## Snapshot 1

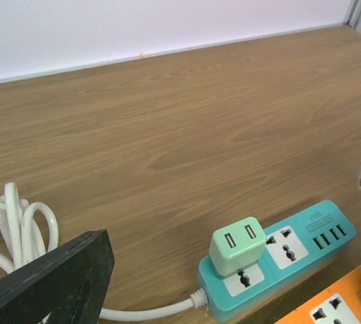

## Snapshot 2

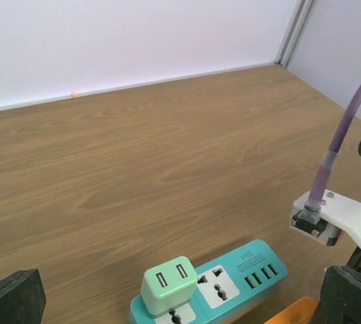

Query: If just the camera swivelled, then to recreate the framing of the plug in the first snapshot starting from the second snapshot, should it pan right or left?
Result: Left
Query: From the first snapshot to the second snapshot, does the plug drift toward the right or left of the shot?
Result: Left
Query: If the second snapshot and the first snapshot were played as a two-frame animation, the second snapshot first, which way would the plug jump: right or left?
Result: Right
